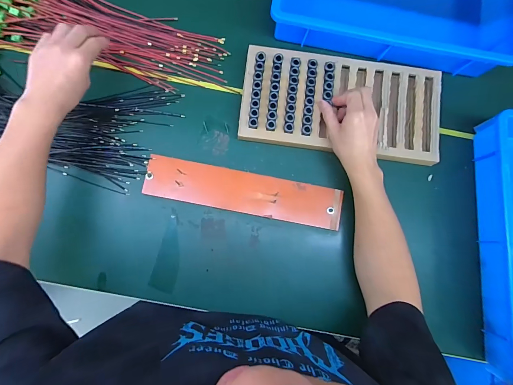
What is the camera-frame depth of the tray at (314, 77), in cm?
51.9
